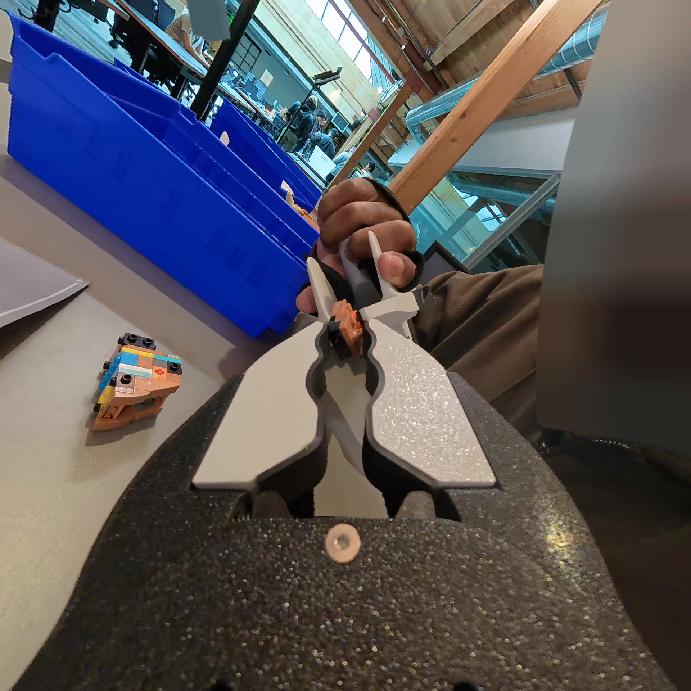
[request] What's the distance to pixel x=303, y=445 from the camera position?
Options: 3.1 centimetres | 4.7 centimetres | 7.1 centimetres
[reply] 7.1 centimetres
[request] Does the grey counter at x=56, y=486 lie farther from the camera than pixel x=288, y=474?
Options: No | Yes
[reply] Yes
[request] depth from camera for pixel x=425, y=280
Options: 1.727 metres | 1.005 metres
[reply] 1.005 metres
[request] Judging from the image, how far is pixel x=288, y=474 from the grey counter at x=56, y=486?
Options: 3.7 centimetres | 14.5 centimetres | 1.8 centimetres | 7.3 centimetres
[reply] 14.5 centimetres
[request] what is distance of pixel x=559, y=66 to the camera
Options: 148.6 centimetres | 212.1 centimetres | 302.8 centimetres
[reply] 212.1 centimetres
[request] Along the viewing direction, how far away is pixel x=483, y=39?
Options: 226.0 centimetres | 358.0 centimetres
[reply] 358.0 centimetres
